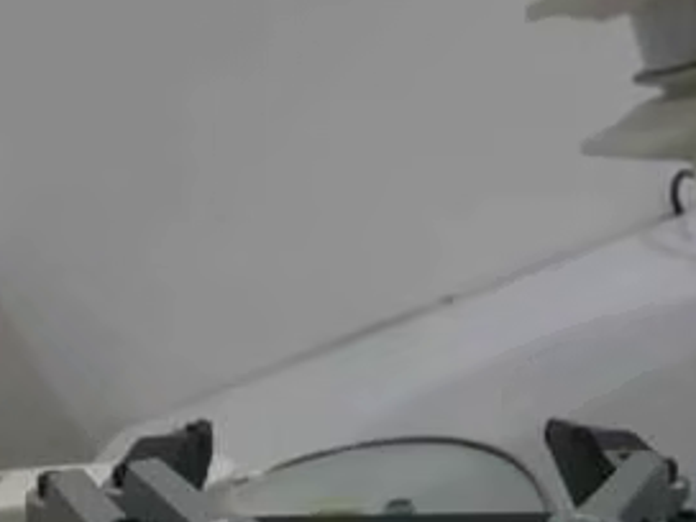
estimated depth of the point at <433, 134> (inches)	29.4
the point at <203, 60> distance to camera (inches)	28.8
the point at <428, 60> observed depth (inches)	29.0
the point at <37, 367> distance from lens (inches)	30.2
the point at <37, 367> ↔ the point at <249, 275> distance (inches)	8.4
